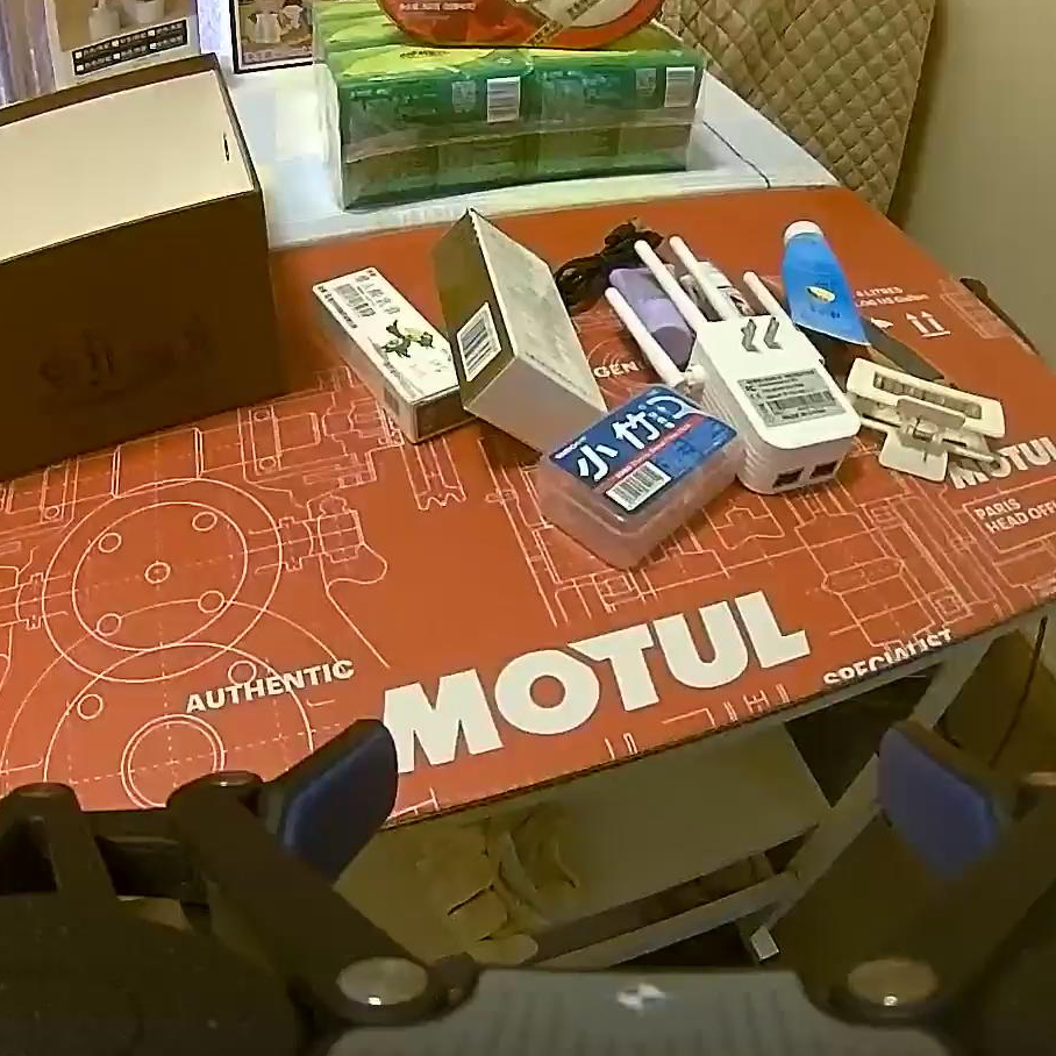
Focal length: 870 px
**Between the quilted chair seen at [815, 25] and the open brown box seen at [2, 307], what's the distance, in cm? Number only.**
98.1

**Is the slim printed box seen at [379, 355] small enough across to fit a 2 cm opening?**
Nope

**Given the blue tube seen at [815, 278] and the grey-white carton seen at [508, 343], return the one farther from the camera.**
blue tube

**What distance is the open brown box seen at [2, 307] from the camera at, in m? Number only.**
0.301

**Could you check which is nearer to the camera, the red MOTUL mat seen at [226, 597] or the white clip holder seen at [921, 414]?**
red MOTUL mat

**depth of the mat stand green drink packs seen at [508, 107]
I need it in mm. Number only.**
545

